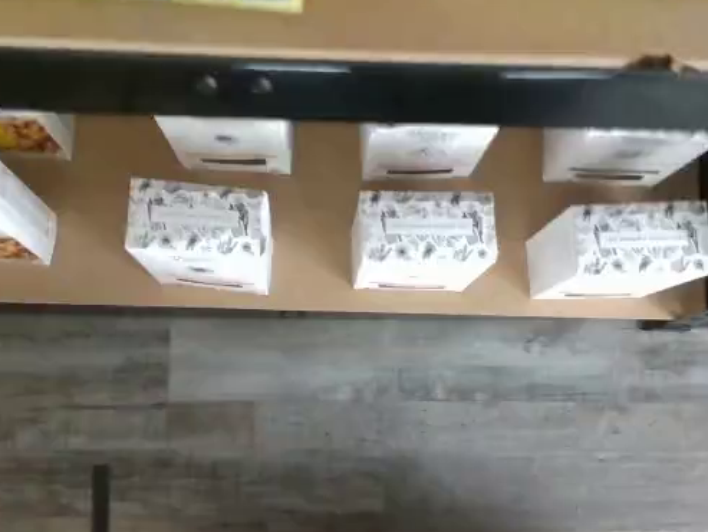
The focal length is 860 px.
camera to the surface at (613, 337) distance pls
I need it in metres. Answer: It's roughly 1.025 metres from the lens.
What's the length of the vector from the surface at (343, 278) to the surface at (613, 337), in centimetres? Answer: About 33.2 centimetres.
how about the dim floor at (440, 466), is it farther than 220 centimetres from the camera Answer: no
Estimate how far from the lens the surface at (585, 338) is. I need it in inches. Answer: 40.3 inches, roughly.
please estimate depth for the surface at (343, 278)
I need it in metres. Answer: Somewhere near 0.952 metres.
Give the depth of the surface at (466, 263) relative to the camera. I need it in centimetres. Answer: I'd say 78.7 centimetres.
